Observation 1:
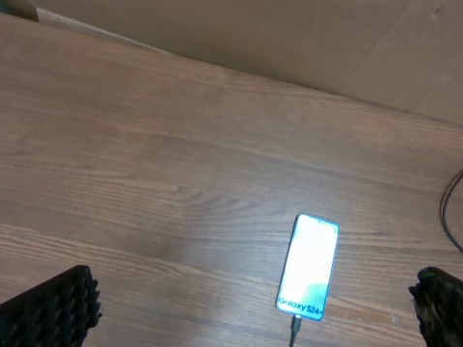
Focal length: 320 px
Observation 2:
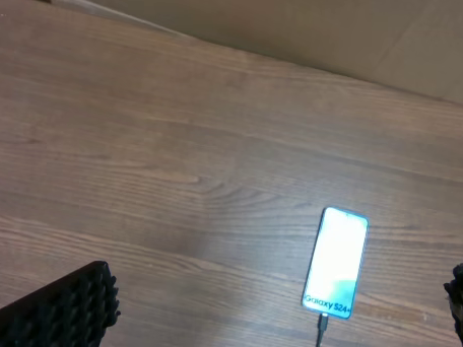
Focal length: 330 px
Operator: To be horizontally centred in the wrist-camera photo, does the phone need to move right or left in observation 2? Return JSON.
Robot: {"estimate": "left"}
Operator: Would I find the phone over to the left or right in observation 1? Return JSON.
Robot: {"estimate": "right"}
